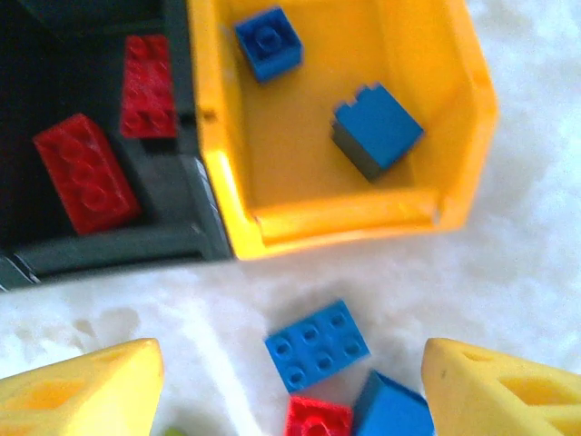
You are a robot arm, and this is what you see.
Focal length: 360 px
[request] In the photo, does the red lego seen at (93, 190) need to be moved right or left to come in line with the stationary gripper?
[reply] right
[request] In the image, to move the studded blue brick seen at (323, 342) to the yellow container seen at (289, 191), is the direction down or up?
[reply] up
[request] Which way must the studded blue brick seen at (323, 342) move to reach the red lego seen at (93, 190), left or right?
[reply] left
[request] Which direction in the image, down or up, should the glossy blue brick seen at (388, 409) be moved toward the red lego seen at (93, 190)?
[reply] up
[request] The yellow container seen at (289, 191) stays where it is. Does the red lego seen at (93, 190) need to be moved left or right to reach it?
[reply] right
